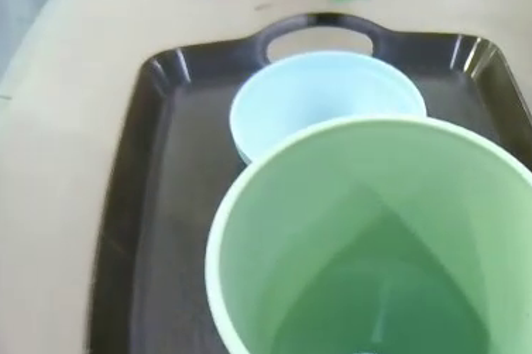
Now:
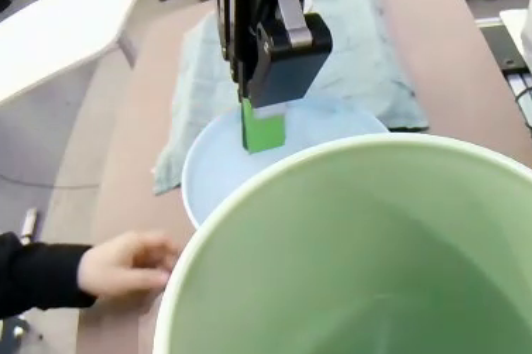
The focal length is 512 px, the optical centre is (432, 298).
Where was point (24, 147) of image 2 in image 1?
out of view
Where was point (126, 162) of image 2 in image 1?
out of view
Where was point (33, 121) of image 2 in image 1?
out of view
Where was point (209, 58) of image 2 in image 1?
out of view
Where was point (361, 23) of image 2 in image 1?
out of view
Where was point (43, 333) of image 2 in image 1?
out of view
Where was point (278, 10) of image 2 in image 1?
out of view
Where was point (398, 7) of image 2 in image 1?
out of view
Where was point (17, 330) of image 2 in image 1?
out of view
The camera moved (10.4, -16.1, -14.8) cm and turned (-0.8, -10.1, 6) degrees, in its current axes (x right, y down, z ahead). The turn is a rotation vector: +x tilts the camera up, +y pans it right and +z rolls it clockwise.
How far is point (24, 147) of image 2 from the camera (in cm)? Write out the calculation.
Same point in image 1: out of view, so can't triangulate
Depth ≈ 188.1 cm
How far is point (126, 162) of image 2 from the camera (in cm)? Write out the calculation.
Same point in image 1: out of view, so can't triangulate
Depth ≈ 63.3 cm
